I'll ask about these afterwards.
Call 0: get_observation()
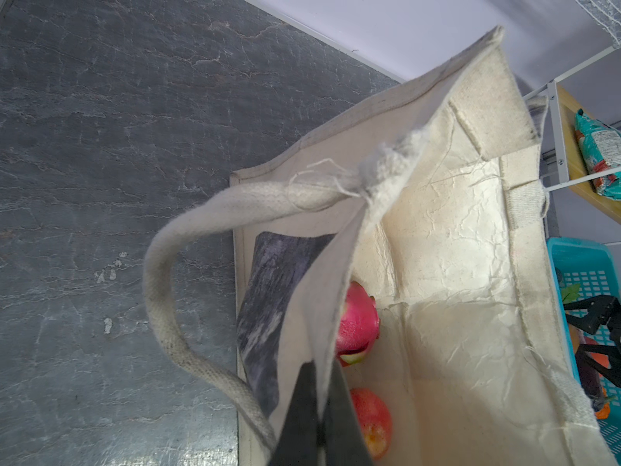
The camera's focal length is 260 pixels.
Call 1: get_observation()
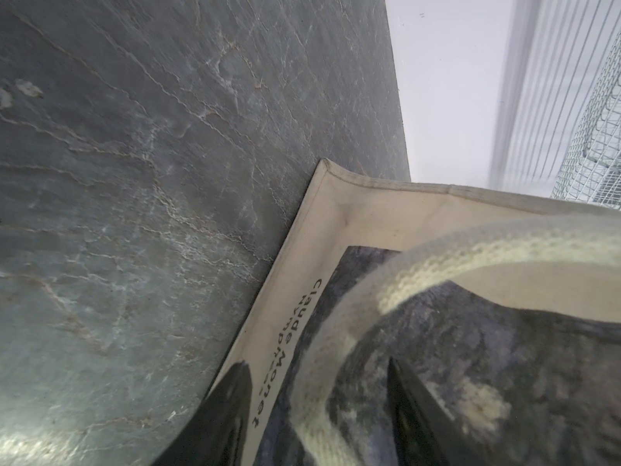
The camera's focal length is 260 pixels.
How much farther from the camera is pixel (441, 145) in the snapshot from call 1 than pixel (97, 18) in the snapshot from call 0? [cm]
23.9 cm

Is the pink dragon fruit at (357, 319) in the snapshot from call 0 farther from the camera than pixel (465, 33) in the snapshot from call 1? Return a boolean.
False

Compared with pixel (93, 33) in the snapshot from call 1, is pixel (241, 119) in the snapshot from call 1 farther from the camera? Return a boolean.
True

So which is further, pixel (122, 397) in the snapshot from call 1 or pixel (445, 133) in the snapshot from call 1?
Pixel (445, 133) in the snapshot from call 1

